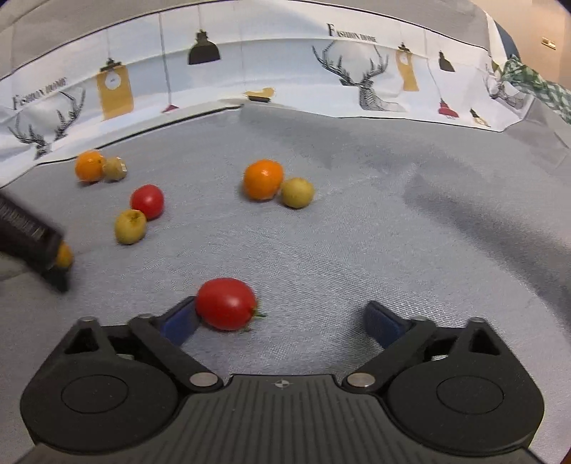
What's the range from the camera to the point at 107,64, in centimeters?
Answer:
About 30.5 cm.
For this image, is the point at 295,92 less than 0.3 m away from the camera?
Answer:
No.
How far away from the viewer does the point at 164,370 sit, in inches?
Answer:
About 2.4 in.
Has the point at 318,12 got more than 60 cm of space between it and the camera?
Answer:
No.
